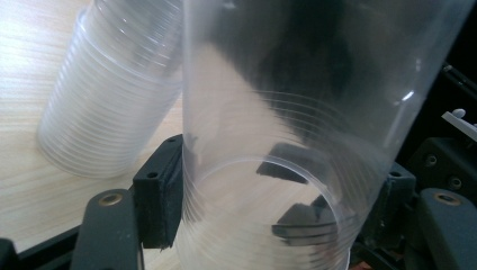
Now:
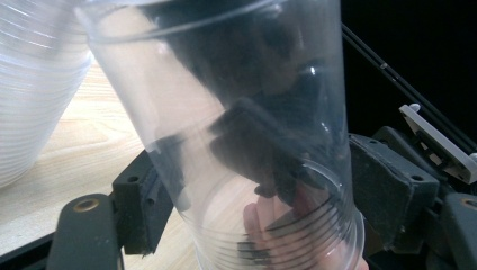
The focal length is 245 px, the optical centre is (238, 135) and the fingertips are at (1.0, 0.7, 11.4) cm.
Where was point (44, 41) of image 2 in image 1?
[163, 61]
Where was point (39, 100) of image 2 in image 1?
[151, 108]
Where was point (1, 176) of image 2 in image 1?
[110, 167]
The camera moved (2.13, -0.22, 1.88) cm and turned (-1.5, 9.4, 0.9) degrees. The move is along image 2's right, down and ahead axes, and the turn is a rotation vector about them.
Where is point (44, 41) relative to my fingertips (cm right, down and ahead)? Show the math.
Same point in image 1: (163, 61)
Lens distortion: small
With the camera's turn undone = (163, 61) rotated by (1.5, -9.4, -0.9) degrees = (114, 50)
Disparity in x = 114 - 44 = 70 px
Pixels from centre = 114 - 238 = -124 px
Depth = (focal length × move right - pixels from centre × move ahead) / disparity = (245 × 2.13 - (-124) × 1.88) / 70 = (521.85 - (-233.12)) / 70 = 754.97 / 70 = 10.8 cm
Right of the camera ≈ -8.7 cm
Down from the camera ≈ -4.2 cm
From the fingertips = (right, down, depth) - fingertips = (-8.7, -4.2, 10.8) - (1.0, 0.7, 11.4) = (-9.7, -4.9, -0.6) cm
Between the fingers? no
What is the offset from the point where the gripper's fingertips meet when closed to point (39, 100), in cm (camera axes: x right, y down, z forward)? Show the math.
Same point in image 1: (151, 108)
Lens distortion: small
With the camera's turn undone = (151, 108) rotated by (1.5, -9.4, -0.9) degrees = (102, 101)
Disparity in x = 102 - 39 = 63 px
Pixels from centre = 102 - 238 = -136 px
Depth = (focal length × move right - pixels from centre × move ahead) / disparity = (245 × 2.13 - (-136) × 1.88) / 63 = (521.85 - (-255.68)) / 63 = 777.53 / 63 = 12.3 cm
Right of the camera = (x - centre x) × depth / focal length = (39 - 238) × 12.3 / 245 = -10.0 cm
Down from the camera = (y - centre y) × depth / focal length = (100 - 135) × 12.3 / 245 = -1.8 cm
From the fingertips = (right, down, depth) - fingertips = (-10.0, -1.8, 12.3) - (1.0, 0.7, 11.4) = (-11.0, -2.5, 0.9) cm
Between the fingers? no
